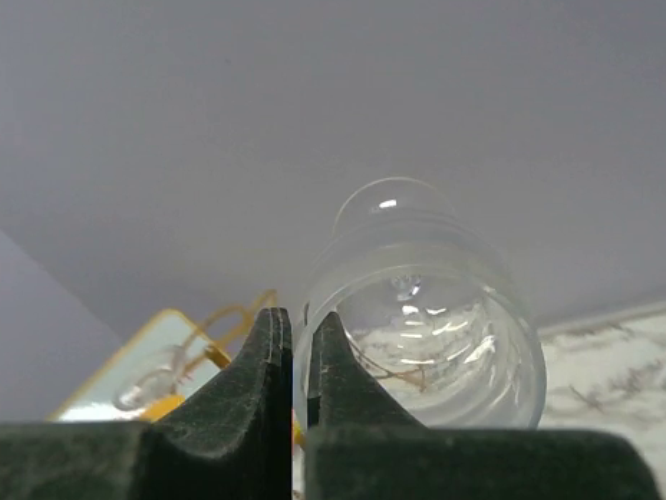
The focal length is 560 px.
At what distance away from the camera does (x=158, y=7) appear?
0.600 meters

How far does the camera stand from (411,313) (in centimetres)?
20.4

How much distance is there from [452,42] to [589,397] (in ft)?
1.343

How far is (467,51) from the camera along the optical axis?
55.2 centimetres

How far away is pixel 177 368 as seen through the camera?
83.0cm

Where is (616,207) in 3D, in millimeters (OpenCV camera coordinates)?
(311, -46, 617)

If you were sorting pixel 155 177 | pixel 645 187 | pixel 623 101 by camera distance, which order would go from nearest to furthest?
pixel 623 101 < pixel 645 187 < pixel 155 177

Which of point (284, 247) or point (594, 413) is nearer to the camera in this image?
point (594, 413)

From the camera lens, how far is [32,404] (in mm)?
884

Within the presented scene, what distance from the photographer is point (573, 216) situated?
63.8 cm

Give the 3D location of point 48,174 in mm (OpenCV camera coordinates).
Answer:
(-419, -111, 819)

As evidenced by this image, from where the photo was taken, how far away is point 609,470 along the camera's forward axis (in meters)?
0.032

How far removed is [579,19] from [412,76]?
0.162 meters

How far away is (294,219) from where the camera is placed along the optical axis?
29.33 inches

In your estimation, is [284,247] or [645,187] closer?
[645,187]

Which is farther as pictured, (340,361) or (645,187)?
(645,187)

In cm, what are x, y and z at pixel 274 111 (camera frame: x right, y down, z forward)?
(-6.7, -15.9, 64.5)

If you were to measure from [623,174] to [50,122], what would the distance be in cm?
71.2

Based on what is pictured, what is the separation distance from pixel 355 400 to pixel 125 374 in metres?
0.812

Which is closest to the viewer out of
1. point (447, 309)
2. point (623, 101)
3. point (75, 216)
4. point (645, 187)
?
point (447, 309)

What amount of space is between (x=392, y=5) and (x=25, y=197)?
2.121 ft

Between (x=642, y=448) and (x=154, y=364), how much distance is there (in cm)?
63.5

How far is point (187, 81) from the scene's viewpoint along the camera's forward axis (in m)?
0.650
